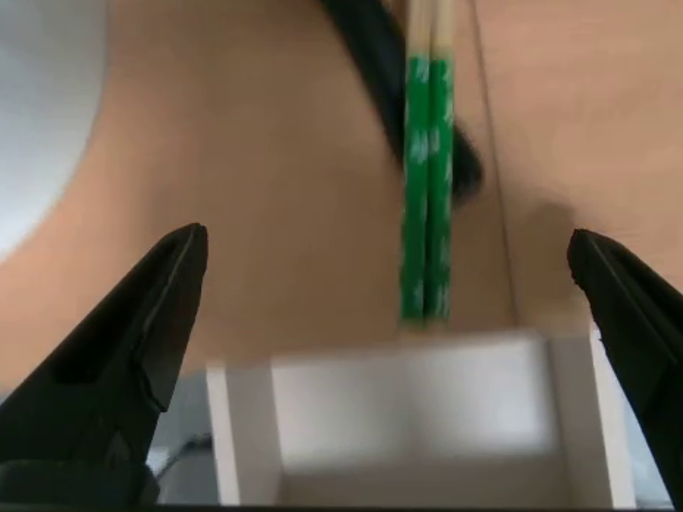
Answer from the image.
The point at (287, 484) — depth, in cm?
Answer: ~55.6 centimeters
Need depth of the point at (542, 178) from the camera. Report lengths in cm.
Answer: ~13.8 centimeters
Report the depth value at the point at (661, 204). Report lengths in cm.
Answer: ~13.2 centimeters
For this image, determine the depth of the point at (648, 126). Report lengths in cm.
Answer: ~13.4 centimeters
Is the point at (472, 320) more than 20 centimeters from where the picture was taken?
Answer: nope
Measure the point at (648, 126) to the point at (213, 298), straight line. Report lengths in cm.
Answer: ~14.1 centimeters
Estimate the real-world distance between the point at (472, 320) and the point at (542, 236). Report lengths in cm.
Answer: ~3.2 centimeters
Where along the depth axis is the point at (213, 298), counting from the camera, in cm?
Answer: ~15.5 centimeters
